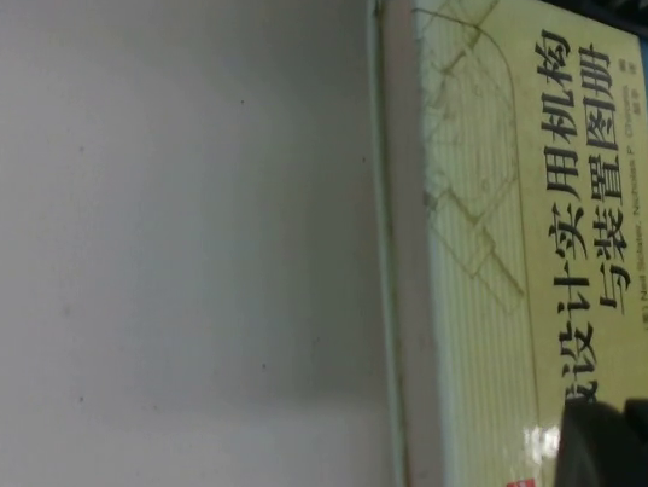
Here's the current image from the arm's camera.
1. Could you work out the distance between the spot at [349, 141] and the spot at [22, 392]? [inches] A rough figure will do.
7 inches.
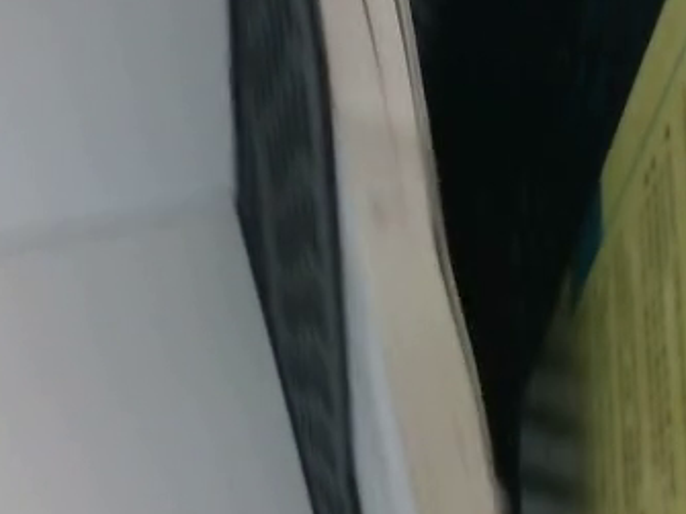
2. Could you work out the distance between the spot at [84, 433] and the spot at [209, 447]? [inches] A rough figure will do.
2 inches.
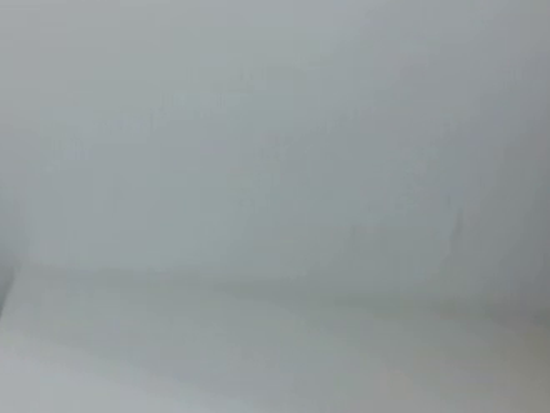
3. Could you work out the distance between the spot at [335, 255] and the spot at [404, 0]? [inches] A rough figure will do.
6 inches.
